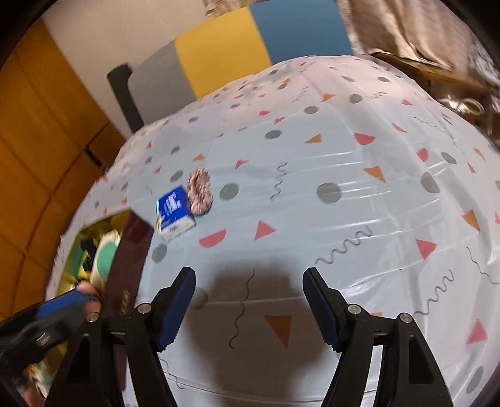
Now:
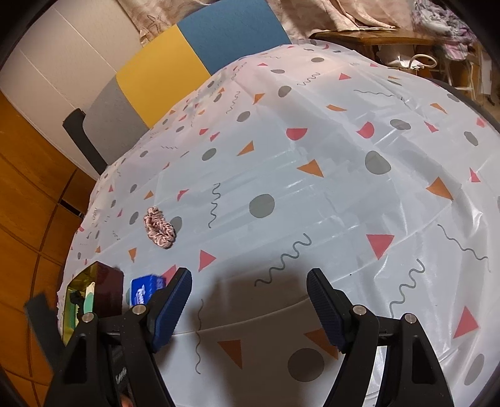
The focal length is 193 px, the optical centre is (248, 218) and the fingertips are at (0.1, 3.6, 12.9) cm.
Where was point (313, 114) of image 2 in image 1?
[381, 127]
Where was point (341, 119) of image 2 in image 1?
[404, 138]
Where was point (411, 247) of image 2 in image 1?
[446, 259]
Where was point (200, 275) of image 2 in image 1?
[255, 245]
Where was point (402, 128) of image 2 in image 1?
[450, 162]
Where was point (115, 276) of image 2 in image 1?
[143, 228]
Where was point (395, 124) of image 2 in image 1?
[445, 156]
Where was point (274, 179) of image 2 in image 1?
[340, 172]
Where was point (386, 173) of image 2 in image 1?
[436, 194]
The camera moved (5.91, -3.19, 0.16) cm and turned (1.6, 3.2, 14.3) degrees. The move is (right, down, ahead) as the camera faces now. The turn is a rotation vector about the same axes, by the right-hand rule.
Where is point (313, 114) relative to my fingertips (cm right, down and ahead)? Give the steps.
Match in image 1: (381, 127)
Lens distortion: too large to triangulate
Depth by eye: about 23.2 cm
Right of the camera: about 9.1 cm
Down from the camera: about -14.7 cm
Offset = (right, down, depth) - fingertips = (9.1, -14.7, 23.2) - (0.1, 3.6, 12.9) = (9.0, -18.3, 10.3) cm
Would closing now pinch that exact spot? no
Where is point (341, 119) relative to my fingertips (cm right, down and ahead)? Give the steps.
Match in image 1: (404, 138)
Lens distortion: too large to triangulate
Depth by eye: about 20.9 cm
Right of the camera: about 12.3 cm
Down from the camera: about -13.1 cm
Offset = (right, down, depth) - fingertips = (12.3, -13.1, 20.9) - (0.1, 3.6, 12.9) = (12.2, -16.7, 8.0) cm
Would closing now pinch that exact spot? no
